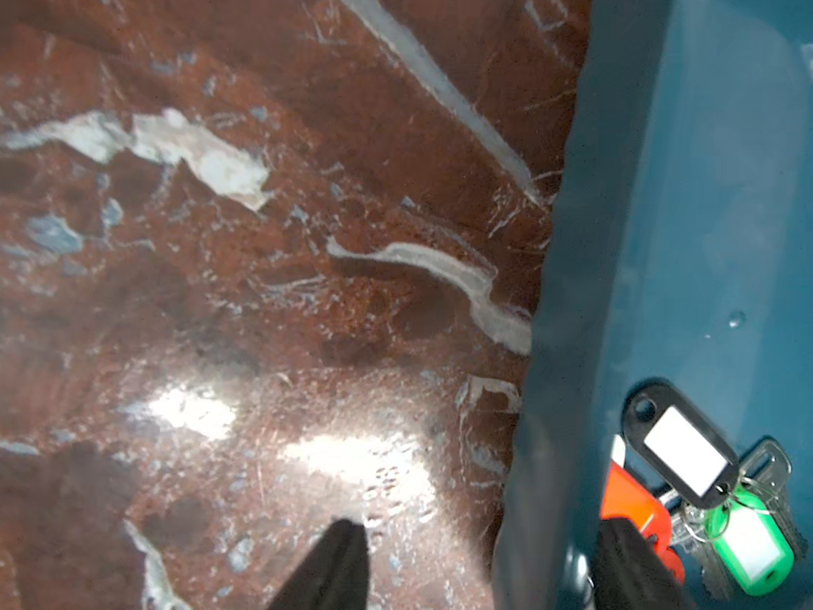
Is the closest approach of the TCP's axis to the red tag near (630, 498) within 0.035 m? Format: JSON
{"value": false}
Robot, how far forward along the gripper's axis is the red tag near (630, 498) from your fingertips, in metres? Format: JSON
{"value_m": 0.046}
